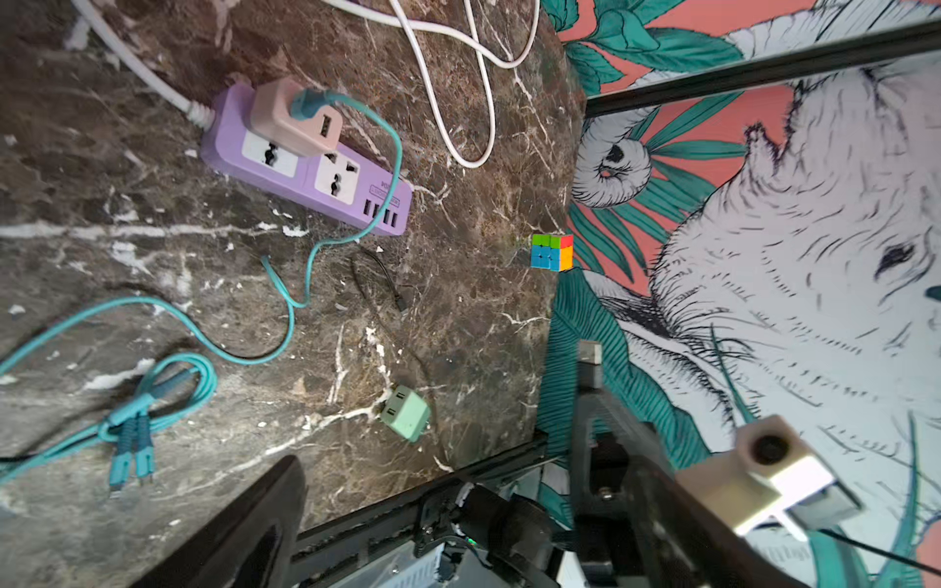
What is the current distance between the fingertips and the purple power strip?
From the end effector fingertips to the purple power strip it is 9.3 inches.
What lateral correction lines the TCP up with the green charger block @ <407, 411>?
The left-right offset of the green charger block @ <407, 411> with respect to the end effector is 2.3 inches left.
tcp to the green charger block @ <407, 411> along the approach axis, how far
Ignoring sideways offset, the green charger block @ <407, 411> is ahead of the fingertips along the tool axis by 7.7 inches.
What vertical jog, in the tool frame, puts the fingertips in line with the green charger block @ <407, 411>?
The TCP, moving up or down in the gripper's own frame to center on the green charger block @ <407, 411>, needs to go 7.2 inches down.
